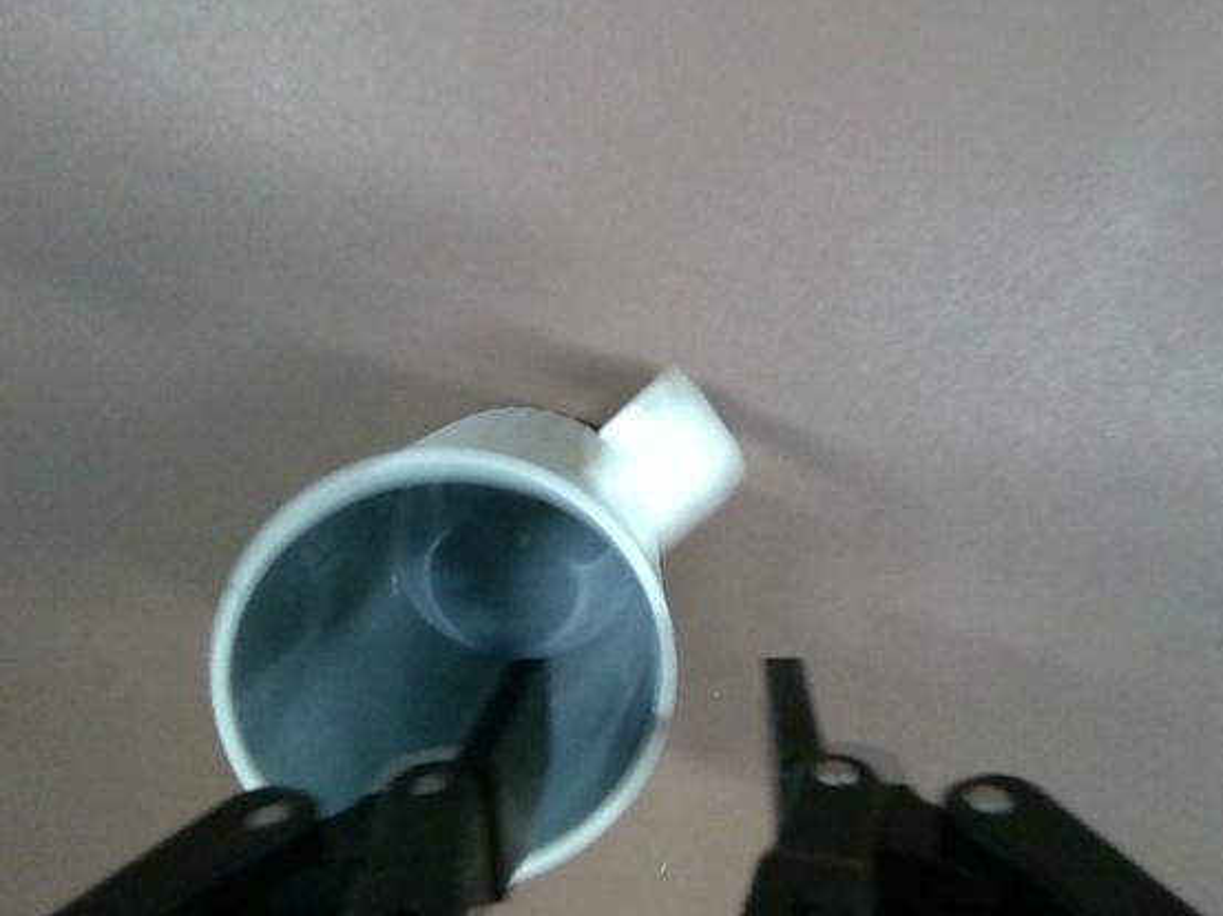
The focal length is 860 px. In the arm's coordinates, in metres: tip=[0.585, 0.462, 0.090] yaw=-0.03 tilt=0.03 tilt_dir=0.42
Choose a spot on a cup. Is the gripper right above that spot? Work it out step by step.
Cup: pixel (454, 556)
Going straight down, the gripper lands at: (656, 700)
Error right in the image ~ -0.055 m
Error up in the image ~ 0.009 m
Image right, in the arm's axes = (cos(yaw), sin(yaw)) = (cos(-0.03), sin(-0.03)) = (1.000, -0.030)
Image up, in the arm's axes = (-sin(yaw), cos(yaw)) = (0.030, 1.000)
Move = error right * image right + error up * image up = -0.055 * (1.000, -0.030) + 0.009 * (0.030, 1.000) = (-0.055, 0.011) m
Goal = tip + move = (0.585, 0.462) + (-0.055, 0.011) = (0.530, 0.473) m
Length of the move = sqrt((-0.055)**2 + 0.011**2) = 0.056 m
Lined up (within 0.02 m)? 0.056 >= 0.02, so no
